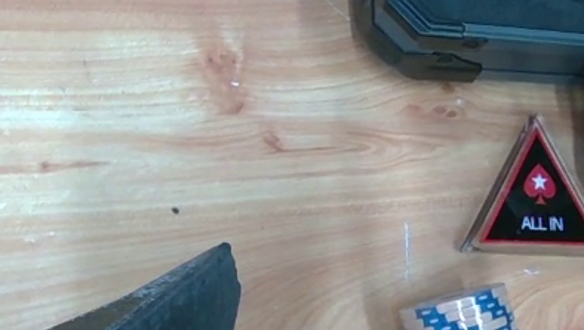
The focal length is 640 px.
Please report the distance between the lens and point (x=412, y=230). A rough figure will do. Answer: The camera is 25 cm from point (x=412, y=230).
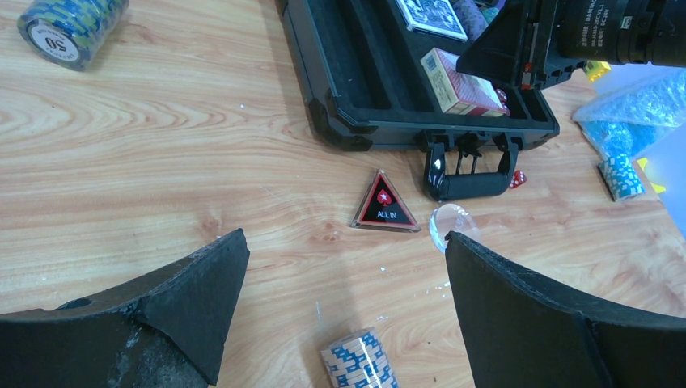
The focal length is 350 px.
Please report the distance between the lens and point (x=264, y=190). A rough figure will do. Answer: The camera is 28 cm from point (x=264, y=190).
